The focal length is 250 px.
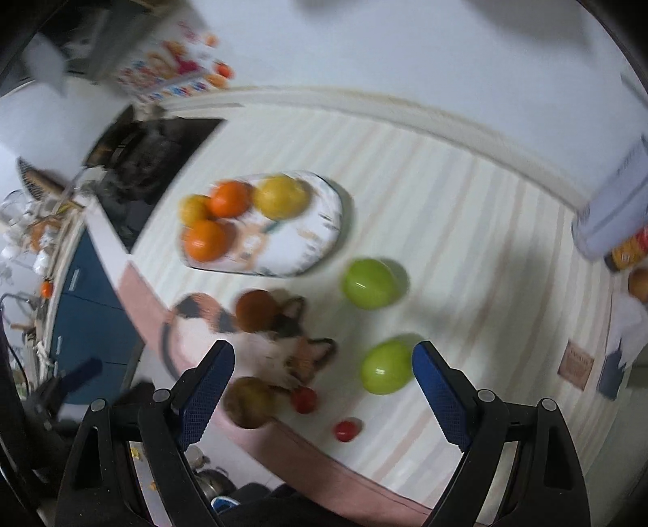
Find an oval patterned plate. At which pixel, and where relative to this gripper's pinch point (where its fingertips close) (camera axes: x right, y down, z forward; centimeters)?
(291, 247), offset (-4.2, -7.4, 20.5)

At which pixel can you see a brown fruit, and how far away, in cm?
(249, 401), 24.3 cm

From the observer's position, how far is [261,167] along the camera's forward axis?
41.1 centimetres

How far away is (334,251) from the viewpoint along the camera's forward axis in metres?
0.324

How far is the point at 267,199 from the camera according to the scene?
306mm

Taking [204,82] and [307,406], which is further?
[204,82]

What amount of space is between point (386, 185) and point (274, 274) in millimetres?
199

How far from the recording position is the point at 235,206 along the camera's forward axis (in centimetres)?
34.6

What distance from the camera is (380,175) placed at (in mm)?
339

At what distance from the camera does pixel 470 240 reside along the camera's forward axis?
0.914ft

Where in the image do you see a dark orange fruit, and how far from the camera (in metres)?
[256, 310], 0.279 metres

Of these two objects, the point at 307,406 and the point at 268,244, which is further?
the point at 268,244

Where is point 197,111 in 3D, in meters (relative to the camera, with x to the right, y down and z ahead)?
(-0.387, -0.513, 0.587)

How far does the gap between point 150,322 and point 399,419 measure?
446 mm

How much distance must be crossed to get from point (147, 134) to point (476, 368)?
1154mm

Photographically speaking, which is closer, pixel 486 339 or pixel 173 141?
pixel 486 339

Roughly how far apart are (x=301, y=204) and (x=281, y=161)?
13.5 centimetres

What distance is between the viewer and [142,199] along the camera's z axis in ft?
1.694

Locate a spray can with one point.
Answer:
[611, 219]

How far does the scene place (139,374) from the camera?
4.347ft

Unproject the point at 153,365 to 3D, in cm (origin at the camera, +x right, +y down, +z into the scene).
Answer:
(-110.6, 58.6, 129.9)

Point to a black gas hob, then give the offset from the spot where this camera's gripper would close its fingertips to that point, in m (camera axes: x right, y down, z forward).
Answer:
(137, 162), offset (-0.548, -0.372, 0.409)
